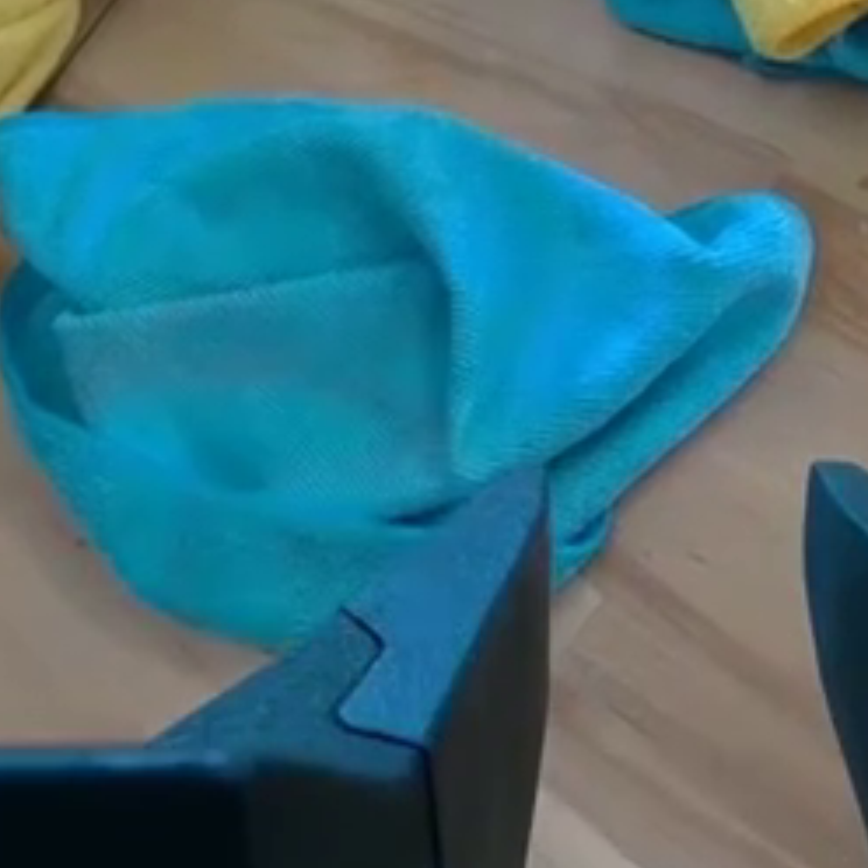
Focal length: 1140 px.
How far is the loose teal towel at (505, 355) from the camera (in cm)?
33.0
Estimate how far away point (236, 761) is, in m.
0.04
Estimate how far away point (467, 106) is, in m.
0.37
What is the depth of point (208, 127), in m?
0.35
